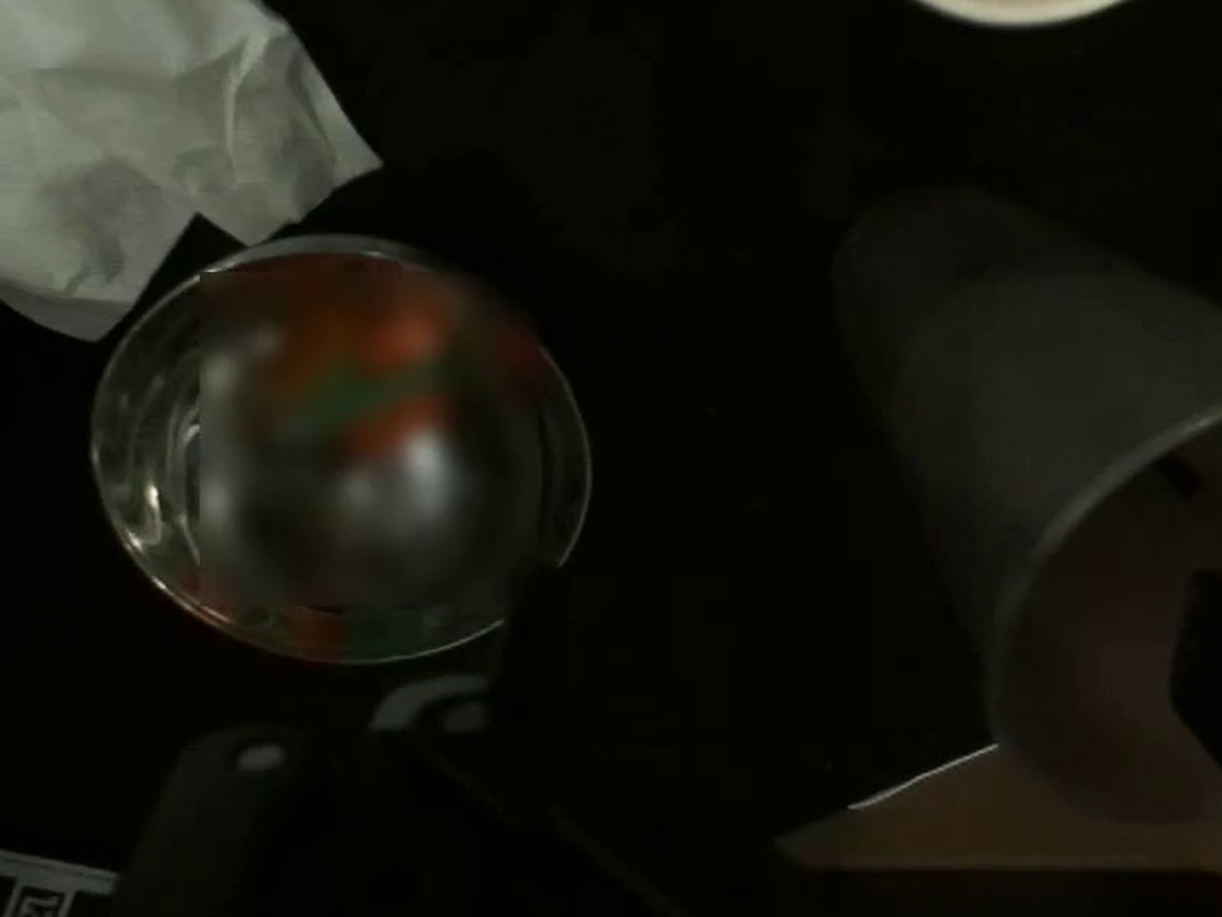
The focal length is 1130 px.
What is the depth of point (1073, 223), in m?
0.34
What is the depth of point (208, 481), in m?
0.29
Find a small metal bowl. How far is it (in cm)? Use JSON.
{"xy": [346, 444], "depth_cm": 31.6}
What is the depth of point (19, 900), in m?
0.42
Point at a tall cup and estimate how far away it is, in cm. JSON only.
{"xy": [1018, 383], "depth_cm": 21.9}
